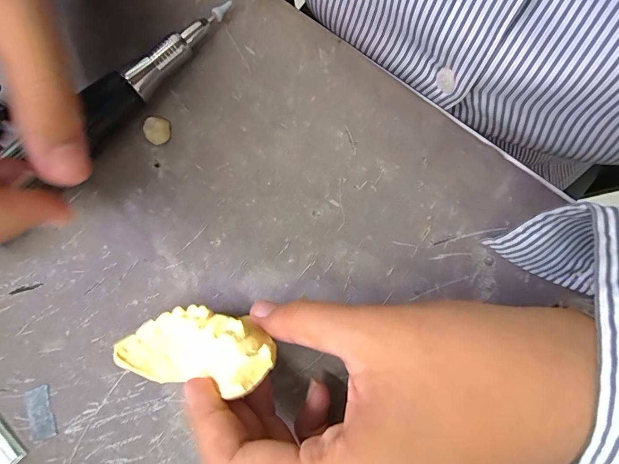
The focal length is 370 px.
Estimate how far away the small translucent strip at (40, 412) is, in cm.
16.9
